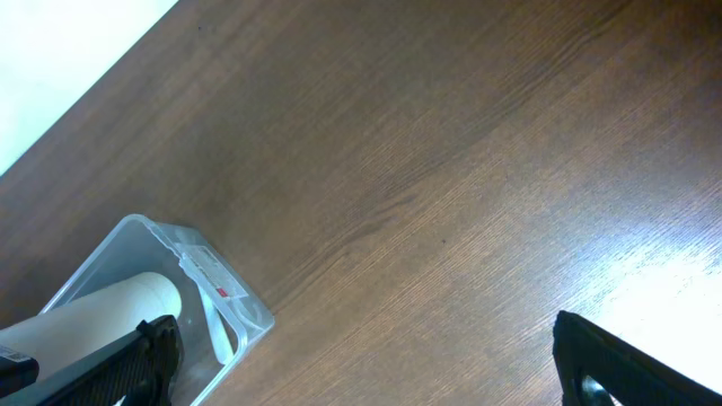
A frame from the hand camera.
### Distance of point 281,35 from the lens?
around 46.8 cm

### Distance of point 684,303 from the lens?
around 35.2 cm

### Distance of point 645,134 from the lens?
around 37.4 cm

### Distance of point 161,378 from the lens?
around 8.7 cm

